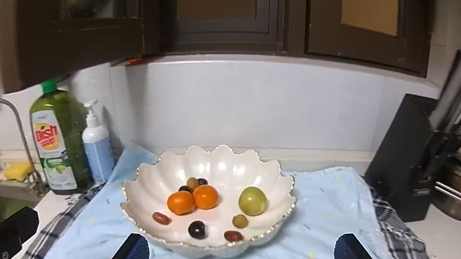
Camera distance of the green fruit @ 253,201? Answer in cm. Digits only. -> 41.2
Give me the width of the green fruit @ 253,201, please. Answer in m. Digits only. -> 0.049
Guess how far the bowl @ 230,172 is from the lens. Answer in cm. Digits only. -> 51.4
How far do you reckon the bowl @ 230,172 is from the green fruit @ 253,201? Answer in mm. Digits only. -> 119
